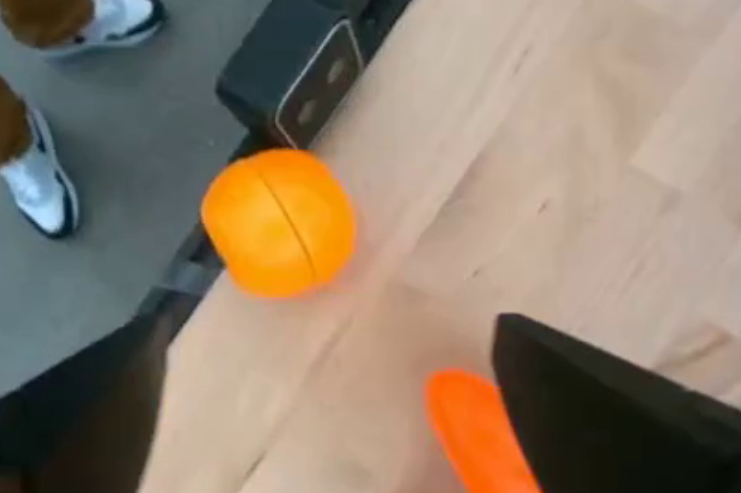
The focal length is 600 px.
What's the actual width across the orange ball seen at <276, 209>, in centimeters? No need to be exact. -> about 5 centimeters
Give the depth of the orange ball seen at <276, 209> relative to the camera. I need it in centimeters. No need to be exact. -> about 20 centimeters
